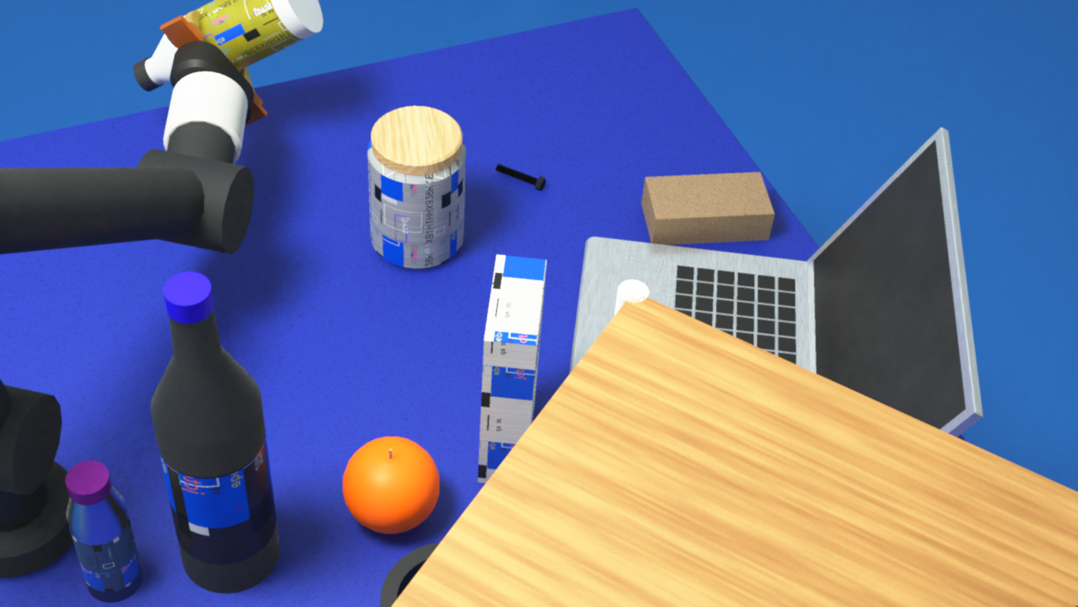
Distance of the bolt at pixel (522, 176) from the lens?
1.49 meters
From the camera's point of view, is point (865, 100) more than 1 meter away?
yes
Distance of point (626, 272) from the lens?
1.40 meters
